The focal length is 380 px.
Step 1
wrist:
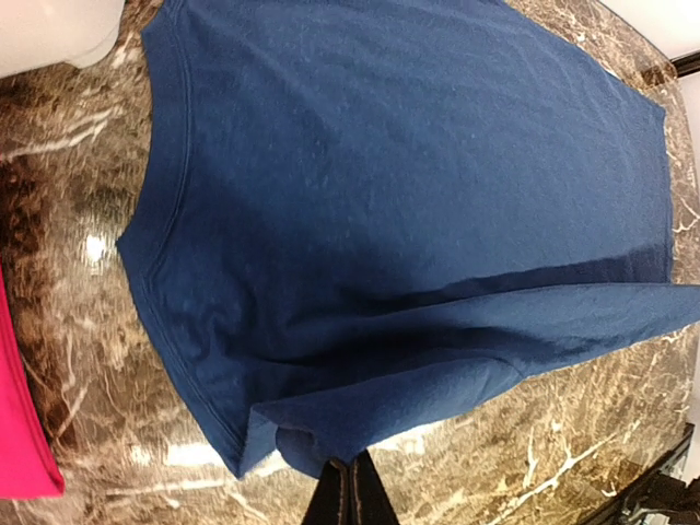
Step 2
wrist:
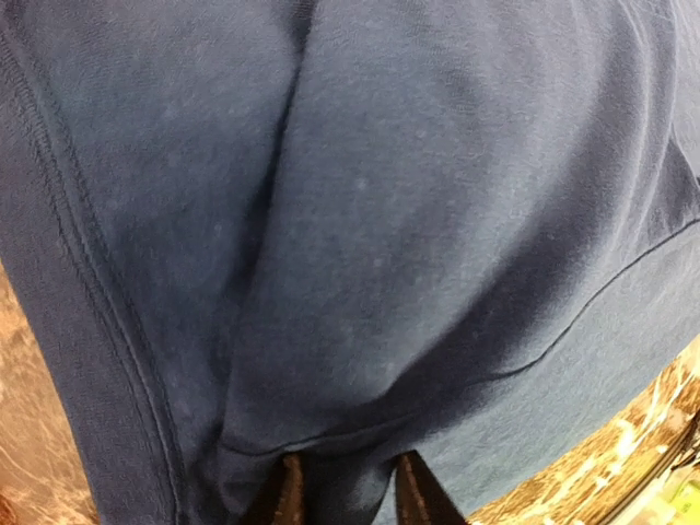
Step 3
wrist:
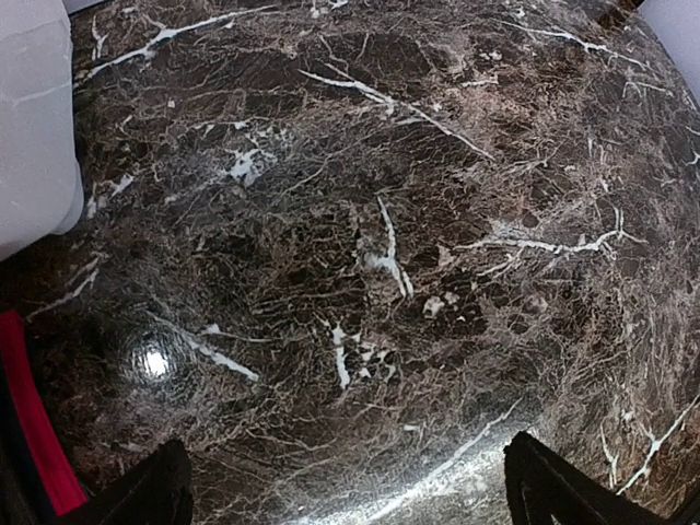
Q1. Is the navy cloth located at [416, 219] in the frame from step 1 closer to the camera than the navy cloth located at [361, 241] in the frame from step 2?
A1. No

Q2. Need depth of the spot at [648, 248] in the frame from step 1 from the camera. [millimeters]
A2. 356

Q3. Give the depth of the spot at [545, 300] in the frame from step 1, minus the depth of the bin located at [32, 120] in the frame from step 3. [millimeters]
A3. 118

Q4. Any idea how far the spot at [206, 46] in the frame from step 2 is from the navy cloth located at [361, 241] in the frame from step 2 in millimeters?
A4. 50

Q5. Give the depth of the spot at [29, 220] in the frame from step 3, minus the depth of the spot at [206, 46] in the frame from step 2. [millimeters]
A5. 110

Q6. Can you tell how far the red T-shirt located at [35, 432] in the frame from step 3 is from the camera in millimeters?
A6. 161

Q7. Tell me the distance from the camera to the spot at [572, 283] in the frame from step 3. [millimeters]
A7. 265

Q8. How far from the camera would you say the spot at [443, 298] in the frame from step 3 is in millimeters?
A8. 248

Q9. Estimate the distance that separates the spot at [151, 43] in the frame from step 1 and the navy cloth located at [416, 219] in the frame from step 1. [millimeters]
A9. 212

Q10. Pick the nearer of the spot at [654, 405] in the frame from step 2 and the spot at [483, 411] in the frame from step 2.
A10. spot at [483, 411] in the frame from step 2

